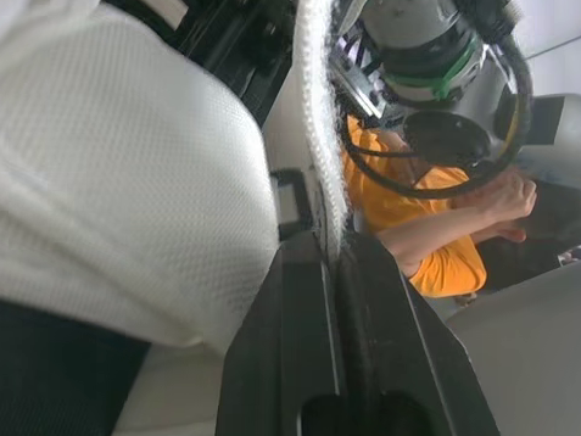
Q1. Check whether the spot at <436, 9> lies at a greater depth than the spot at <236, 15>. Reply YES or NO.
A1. YES

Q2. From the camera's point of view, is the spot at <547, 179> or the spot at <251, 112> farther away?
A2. spot at <547, 179>

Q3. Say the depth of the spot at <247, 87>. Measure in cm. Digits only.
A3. 14.6

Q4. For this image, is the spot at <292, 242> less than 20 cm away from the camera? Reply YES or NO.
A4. YES

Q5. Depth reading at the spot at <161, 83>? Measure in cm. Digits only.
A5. 10.2

